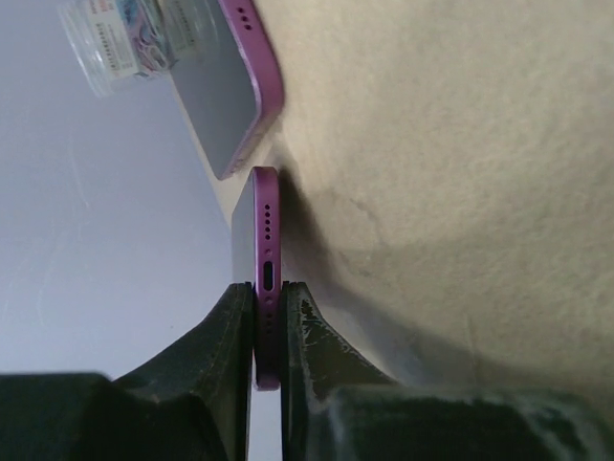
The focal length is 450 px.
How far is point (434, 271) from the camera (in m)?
0.078
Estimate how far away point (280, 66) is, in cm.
11.0
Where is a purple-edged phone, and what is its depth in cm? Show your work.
Position in the image: (255, 217)
Edge pixels: (254, 168), (259, 389)
Apparent size = sqrt((259 - 254)^2 + (389 - 168)^2) = 221 px
Physical size ≈ 6.3 cm
Distance from the camera = focal length * physical size / apparent size = 450 * 6.3 / 221 = 12.8 cm
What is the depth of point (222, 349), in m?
0.087
